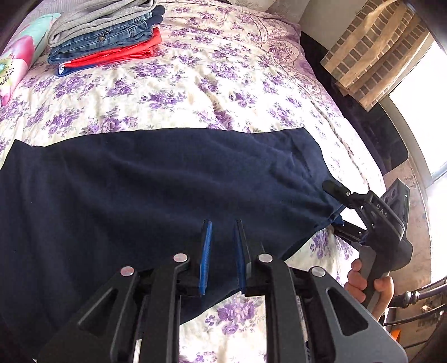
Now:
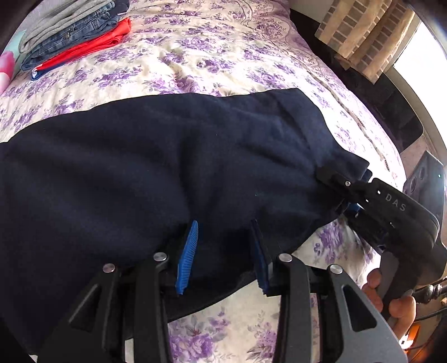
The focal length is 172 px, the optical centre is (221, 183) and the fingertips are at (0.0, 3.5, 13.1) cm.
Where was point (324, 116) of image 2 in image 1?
[322, 150]
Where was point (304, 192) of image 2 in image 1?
[305, 208]
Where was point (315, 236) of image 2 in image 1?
[311, 239]
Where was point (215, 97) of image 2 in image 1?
[248, 134]
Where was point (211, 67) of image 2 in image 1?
[240, 101]
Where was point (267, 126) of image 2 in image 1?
[284, 159]
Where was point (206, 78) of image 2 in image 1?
[238, 113]
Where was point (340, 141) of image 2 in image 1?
[332, 171]
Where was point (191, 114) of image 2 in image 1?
[235, 146]
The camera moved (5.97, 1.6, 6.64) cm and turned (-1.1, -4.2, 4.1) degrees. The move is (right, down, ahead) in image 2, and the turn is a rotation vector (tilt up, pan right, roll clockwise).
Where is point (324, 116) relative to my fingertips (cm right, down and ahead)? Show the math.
Same point in image 1: (322, 150)
Lens distortion: too large to triangulate
Depth by eye: about 23.3 cm
Right of the camera: about 17.1 cm
Down from the camera: about -11.1 cm
Offset = (right, down, depth) - fingertips = (17.1, -11.1, 23.3) - (0.0, 3.5, 13.1) = (17.1, -14.6, 10.2) cm
Between the fingers? no
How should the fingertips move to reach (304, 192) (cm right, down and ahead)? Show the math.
Same point in image 1: (305, 208)
Lens distortion: too large to triangulate
Depth by eye: about 14.8 cm
Right of the camera: about 7.7 cm
Down from the camera: about 0.8 cm
Offset = (right, down, depth) - fingertips = (7.7, 0.8, 14.8) - (0.0, 3.5, 13.1) = (7.7, -2.7, 1.7) cm
Between the fingers? no
